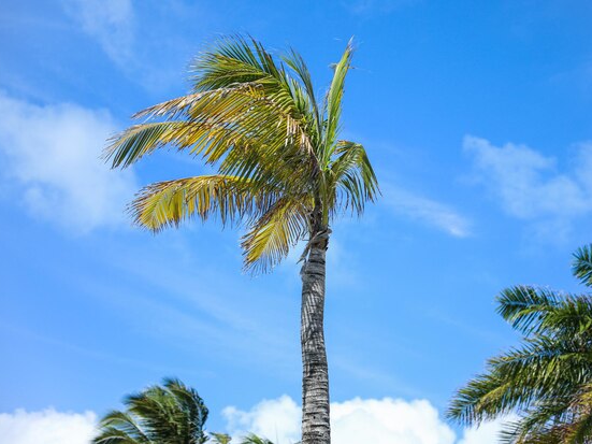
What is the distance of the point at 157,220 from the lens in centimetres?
1316

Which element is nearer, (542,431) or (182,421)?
(542,431)

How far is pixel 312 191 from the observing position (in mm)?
11615

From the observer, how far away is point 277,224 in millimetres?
13383

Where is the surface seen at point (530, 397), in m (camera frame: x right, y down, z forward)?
(5.27, 3.94, 18.29)

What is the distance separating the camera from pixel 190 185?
12.9 meters

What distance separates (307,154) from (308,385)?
10.2ft

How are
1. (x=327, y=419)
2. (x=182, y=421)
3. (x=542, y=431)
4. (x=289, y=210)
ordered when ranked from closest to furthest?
1. (x=327, y=419)
2. (x=289, y=210)
3. (x=542, y=431)
4. (x=182, y=421)

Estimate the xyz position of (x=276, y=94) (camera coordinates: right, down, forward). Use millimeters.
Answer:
(-274, -1811, 11585)

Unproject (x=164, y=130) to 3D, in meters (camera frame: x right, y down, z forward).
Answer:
(-1.81, -1.26, 11.34)

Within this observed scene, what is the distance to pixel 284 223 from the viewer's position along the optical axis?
13373 mm

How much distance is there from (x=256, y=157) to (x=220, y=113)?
0.79 metres

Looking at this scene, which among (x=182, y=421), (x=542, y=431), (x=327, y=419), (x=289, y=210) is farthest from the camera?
(x=182, y=421)

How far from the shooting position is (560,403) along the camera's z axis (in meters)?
18.0

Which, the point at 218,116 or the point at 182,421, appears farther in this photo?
the point at 182,421

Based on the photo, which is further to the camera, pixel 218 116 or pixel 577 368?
pixel 577 368

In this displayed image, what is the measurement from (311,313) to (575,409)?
28.7 feet

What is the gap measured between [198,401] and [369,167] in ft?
38.0

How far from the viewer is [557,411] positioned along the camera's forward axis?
58.7 feet

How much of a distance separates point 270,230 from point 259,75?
2.90m

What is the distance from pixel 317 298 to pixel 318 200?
1.41m

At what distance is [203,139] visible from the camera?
37.3 feet

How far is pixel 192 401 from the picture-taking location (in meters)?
21.9
